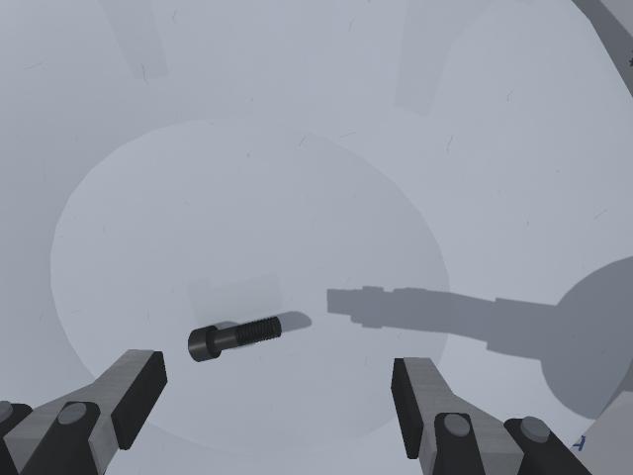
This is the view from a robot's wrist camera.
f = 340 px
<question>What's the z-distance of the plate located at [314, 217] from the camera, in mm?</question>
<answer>about 115 millimeters</answer>
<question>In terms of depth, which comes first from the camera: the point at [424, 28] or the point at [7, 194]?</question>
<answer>the point at [424, 28]</answer>
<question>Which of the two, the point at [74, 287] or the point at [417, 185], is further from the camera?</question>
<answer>the point at [74, 287]</answer>
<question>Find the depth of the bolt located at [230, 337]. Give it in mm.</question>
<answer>about 126 millimeters</answer>
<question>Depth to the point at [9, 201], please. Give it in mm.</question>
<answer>about 114 millimeters</answer>
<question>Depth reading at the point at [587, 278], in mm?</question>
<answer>about 108 millimeters</answer>
